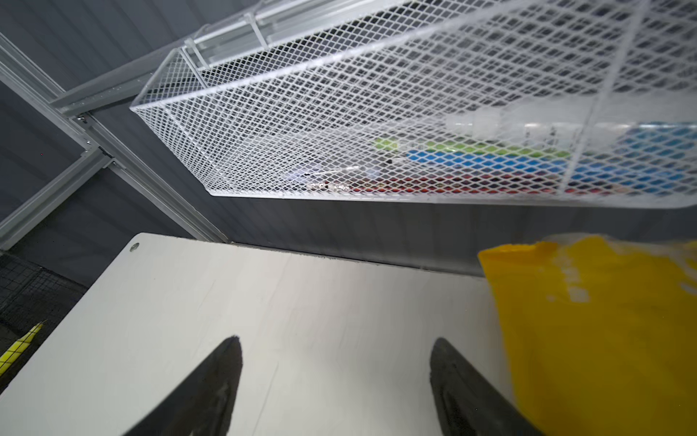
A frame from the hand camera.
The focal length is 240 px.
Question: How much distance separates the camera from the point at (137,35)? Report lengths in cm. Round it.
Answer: I'd estimate 31 centimetres.

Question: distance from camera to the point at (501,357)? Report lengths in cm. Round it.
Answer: It's about 11 centimetres away.

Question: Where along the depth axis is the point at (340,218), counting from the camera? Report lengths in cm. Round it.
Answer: The point at (340,218) sits about 46 centimetres away.

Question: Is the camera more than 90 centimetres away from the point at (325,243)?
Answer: No.

